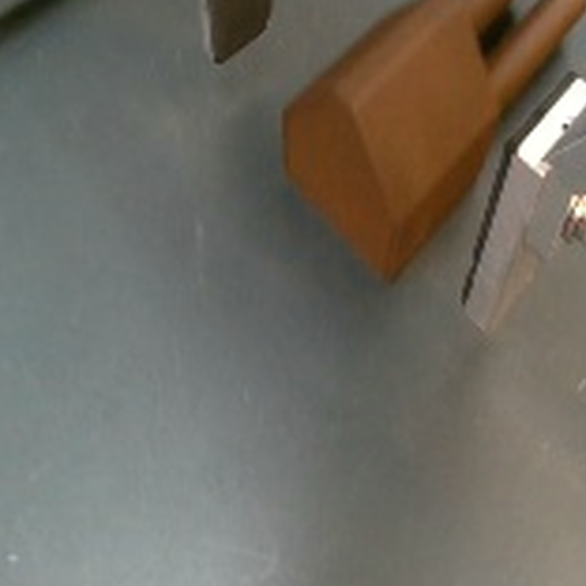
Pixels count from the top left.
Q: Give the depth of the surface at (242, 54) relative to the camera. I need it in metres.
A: about 0.187 m
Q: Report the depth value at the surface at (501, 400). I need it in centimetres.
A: about 13.8 cm
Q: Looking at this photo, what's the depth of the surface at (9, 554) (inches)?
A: about 5.0 in
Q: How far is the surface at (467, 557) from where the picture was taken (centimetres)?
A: about 12.5 cm
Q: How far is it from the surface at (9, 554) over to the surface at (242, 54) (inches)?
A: about 4.9 in
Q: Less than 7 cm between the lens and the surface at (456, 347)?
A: no
